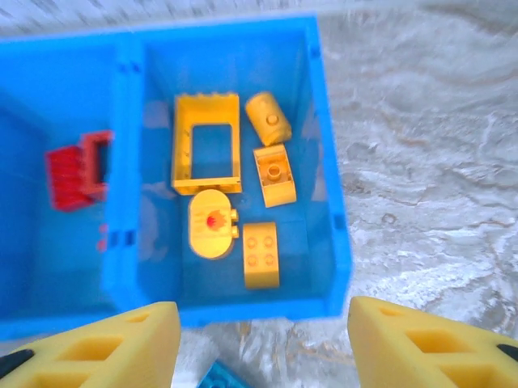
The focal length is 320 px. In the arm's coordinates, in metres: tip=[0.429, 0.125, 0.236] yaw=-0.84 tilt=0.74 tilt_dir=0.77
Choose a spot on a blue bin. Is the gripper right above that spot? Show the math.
Blue bin: pixel (70, 86)
Where the gripper would land: (271, 300)
Gap right in the picture ≈ -0.185 m
Gap up in the picture ≈ 0.195 m
Picture right, in the arm's axes = (cos(yaw), sin(yaw)) = (cos(-0.84), sin(-0.84)) = (0.667, -0.745)
Picture up, in the arm's axes = (-sin(yaw), cos(yaw)) = (0.745, 0.667)
Move = gap right · picture right + gap up · picture up = -0.185 · (0.667, -0.745) + 0.195 · (0.745, 0.667) = (0.022, 0.268) m
New position = tip + move = (0.429, 0.125) + (0.022, 0.268) = (0.451, 0.393) m
Length of the move = √(0.022² + 0.268²) = 0.269 m
Lined up (within 0.02 m)? 0.269 ≥ 0.02, so no
